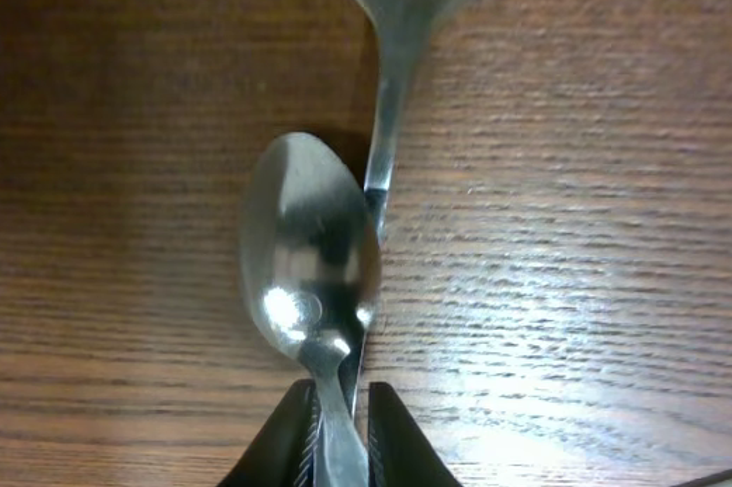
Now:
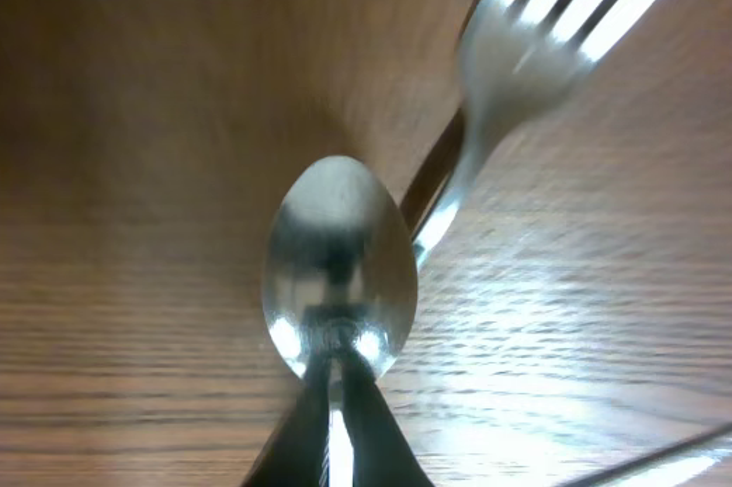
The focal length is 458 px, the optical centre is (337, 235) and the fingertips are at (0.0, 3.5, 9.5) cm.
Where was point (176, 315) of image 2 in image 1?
[197, 297]
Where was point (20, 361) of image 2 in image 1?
[30, 340]
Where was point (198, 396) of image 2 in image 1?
[219, 388]
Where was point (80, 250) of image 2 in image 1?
[98, 223]
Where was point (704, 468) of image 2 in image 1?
out of view
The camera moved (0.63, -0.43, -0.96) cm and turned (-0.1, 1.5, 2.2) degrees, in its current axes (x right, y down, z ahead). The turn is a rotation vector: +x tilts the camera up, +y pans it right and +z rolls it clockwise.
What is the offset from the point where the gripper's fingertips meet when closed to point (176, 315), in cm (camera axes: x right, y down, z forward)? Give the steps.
Same point in image 1: (197, 297)
Lens distortion: small
Without the rotation = (197, 297) rotated by (0.1, -1.5, -2.2) degrees = (186, 302)
Shift in y = 302 - 315 = -13 px
Pixels from centre = 302 - 235 = 67 px
Depth = (focal length * move down - pixels from centre * move ahead) / shift = (458 * (-0.43) - 67 * (-0.96)) / (-13) = (-196.94 - (-64.32)) / (-13) = -132.62 / (-13) = 10.2 cm
Right of the camera = (x - centre x) * depth / focal length = (176 - 337) * 10.2 / 458 = -3.6 cm
Down from the camera = (y - centre y) * depth / focal length = (315 - 235) * 10.2 / 458 = 1.8 cm
From the fingertips = (right, down, depth) - fingertips = (-3.6, 1.8, 10.2) - (0.0, 3.5, 9.5) = (-3.6, -1.7, 0.7) cm
Would closing now pinch that exact spot? maybe
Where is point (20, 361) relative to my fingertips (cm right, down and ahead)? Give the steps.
Same point in image 1: (30, 340)
Lens distortion: small
Without the rotation = (30, 340) rotated by (0.1, -1.5, -2.2) degrees = (17, 353)
Shift in y = 353 - 361 = -8 px, too small to triangulate
Depth: about 11.3 cm
Right of the camera = (x - centre x) * depth / focal length = (20 - 337) * 11.3 / 458 = -7.8 cm
Down from the camera = (y - centre y) * depth / focal length = (361 - 235) * 11.3 / 458 = 3.1 cm
From the fingertips = (right, down, depth) - fingertips = (-7.8, 3.1, 11.3) - (0.0, 3.5, 9.5) = (-7.8, -0.4, 1.8) cm
Would closing now pinch that exact spot? no
